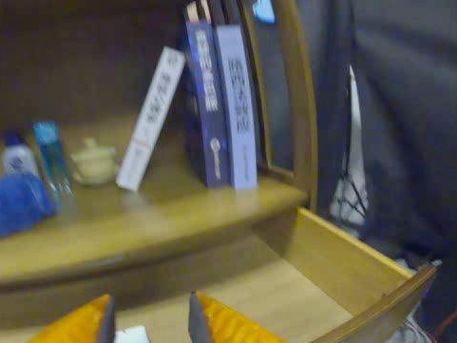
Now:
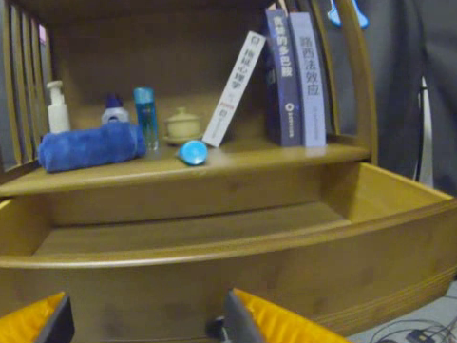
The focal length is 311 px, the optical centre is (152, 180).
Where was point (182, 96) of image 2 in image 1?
[90, 123]
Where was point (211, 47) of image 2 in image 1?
[120, 61]
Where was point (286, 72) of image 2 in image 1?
[211, 104]
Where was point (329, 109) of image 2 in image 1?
[260, 136]
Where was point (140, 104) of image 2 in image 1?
[43, 143]
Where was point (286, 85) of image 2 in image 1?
[211, 119]
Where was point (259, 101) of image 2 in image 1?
[178, 117]
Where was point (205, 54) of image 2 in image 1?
[113, 70]
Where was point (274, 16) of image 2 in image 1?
[196, 30]
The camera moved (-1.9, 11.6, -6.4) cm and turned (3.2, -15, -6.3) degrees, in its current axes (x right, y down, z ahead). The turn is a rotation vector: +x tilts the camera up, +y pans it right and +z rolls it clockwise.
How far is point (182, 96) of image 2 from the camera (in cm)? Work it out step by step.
Match in image 1: (90, 123)
Lens distortion: too large to triangulate
Depth ~ 68.4 cm
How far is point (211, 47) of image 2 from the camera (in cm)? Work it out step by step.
Match in image 1: (120, 61)
Lens distortion: too large to triangulate
Depth ~ 65.8 cm
